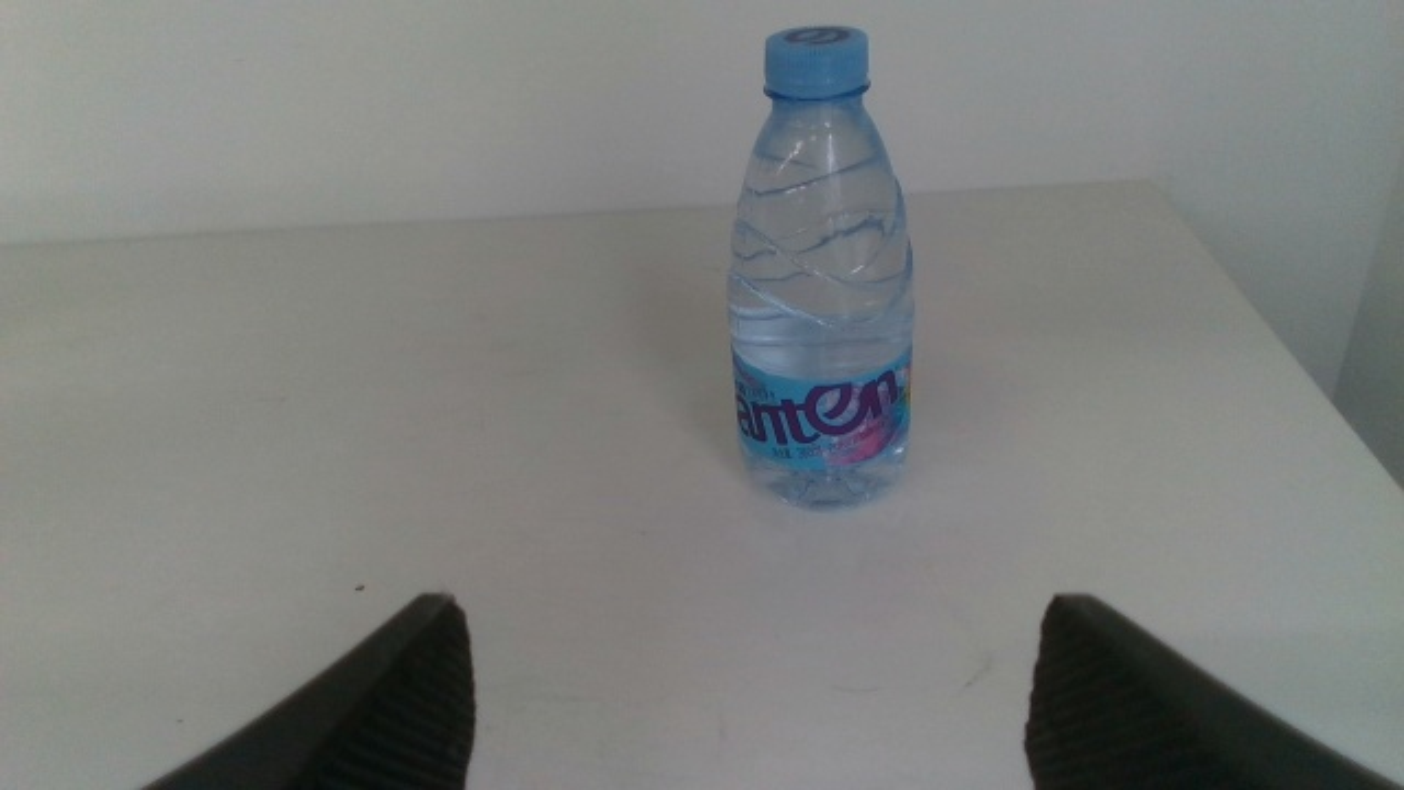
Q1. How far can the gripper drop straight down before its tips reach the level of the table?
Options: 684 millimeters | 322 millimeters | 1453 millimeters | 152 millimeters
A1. 152 millimeters

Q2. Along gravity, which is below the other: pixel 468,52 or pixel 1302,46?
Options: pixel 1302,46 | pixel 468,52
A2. pixel 1302,46

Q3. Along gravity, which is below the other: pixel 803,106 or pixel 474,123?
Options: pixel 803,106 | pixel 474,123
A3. pixel 474,123

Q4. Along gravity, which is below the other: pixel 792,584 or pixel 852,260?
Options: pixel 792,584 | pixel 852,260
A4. pixel 792,584

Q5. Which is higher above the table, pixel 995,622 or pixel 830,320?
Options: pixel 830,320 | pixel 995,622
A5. pixel 830,320

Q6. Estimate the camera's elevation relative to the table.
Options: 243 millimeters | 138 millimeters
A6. 243 millimeters

